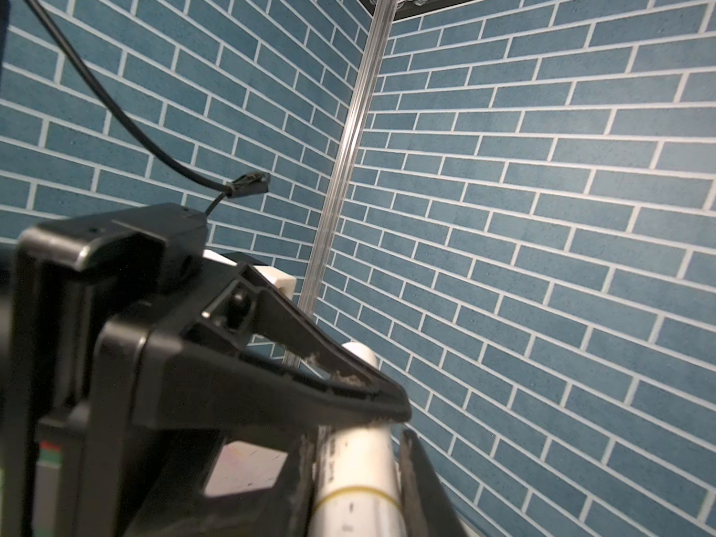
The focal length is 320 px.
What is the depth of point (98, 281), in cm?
7.3
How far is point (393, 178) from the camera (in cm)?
72.4
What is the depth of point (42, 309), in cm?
6.9
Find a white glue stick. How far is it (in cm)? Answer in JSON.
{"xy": [358, 504], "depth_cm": 6.8}
